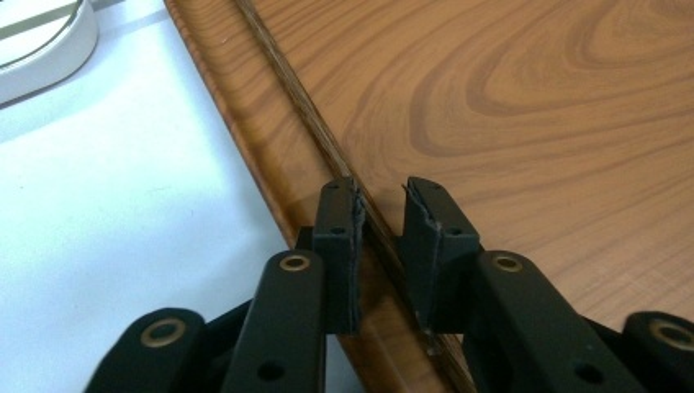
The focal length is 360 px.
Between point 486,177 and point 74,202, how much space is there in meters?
0.139

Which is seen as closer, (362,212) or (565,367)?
(565,367)

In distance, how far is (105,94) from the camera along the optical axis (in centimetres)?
13.3

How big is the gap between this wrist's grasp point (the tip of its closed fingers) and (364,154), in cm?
2.3

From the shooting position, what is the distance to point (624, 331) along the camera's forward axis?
58 millimetres

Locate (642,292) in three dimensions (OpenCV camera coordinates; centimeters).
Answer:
(9.0, 2.9, 10.8)

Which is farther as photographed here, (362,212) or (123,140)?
(123,140)

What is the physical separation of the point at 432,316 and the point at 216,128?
0.320 ft

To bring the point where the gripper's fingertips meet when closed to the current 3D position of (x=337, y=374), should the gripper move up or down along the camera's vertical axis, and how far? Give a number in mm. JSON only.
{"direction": "down", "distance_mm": 37}

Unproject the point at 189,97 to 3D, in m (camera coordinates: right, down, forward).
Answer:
(-0.059, -0.037, 0.133)

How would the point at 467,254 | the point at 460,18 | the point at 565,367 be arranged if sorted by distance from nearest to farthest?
the point at 565,367 → the point at 467,254 → the point at 460,18

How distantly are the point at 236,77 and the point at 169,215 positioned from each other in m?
0.055

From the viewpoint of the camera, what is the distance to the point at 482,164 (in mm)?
120

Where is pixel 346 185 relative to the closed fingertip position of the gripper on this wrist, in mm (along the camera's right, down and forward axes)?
(-10, -10, -22)

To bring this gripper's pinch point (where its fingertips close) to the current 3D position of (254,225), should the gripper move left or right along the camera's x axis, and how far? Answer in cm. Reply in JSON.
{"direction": "left", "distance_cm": 4.0}

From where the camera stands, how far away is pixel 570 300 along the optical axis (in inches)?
4.19

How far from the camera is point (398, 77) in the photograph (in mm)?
131

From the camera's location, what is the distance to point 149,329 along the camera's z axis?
5.7cm

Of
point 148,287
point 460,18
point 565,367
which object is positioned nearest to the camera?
point 565,367

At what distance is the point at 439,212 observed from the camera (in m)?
0.080

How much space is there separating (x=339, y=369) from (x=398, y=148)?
0.232 ft

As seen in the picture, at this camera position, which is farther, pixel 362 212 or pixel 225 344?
pixel 362 212

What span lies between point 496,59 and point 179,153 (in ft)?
0.400

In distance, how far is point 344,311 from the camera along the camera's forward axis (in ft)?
0.248

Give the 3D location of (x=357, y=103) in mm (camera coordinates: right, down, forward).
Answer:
(4, -33, 127)

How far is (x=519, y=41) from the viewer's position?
13.7cm

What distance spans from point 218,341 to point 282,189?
0.190 ft
